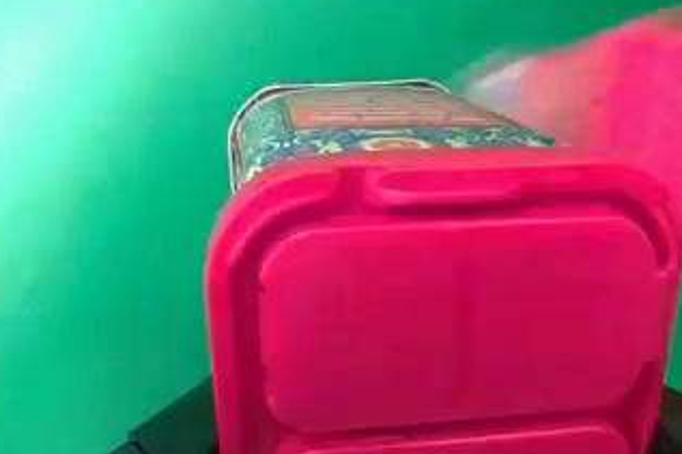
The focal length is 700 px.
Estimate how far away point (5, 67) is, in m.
0.19
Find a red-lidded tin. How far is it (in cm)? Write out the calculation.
Position in the image: (439, 388)
Edges: (214, 395), (659, 395)
Size in the image = 659 - 214 = 445 px
Physical size ~ 4.8 cm
Depth = focal length * physical size / size in the image = 700 * 4.8 / 445 = 7.6 cm
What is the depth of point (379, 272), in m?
0.07
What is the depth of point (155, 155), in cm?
20.2
